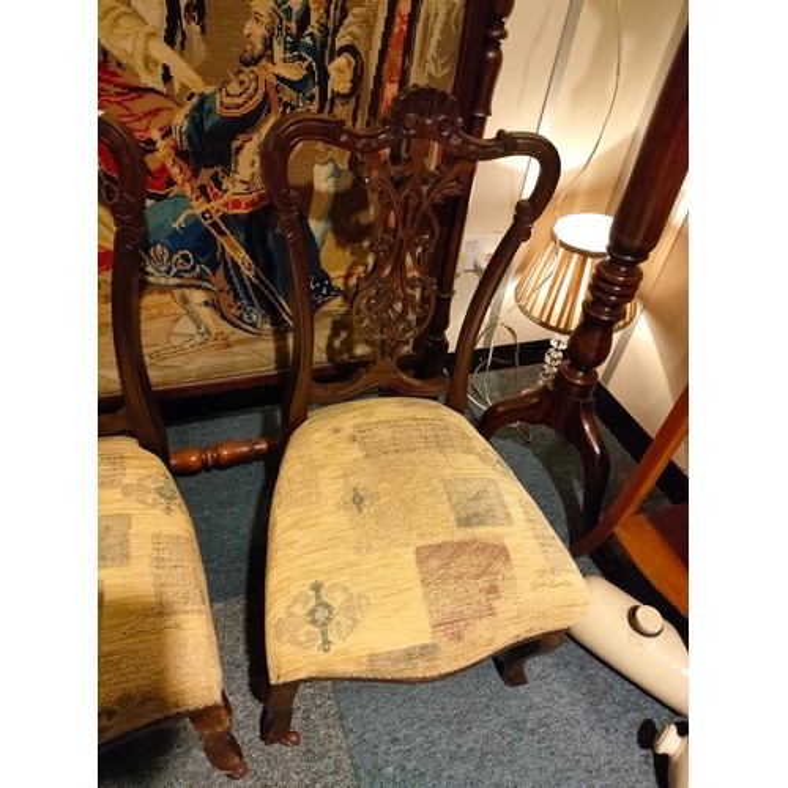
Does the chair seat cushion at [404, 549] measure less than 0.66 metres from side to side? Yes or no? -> Yes
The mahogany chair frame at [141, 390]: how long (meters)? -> 0.889
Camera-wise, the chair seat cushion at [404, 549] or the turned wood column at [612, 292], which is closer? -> chair seat cushion
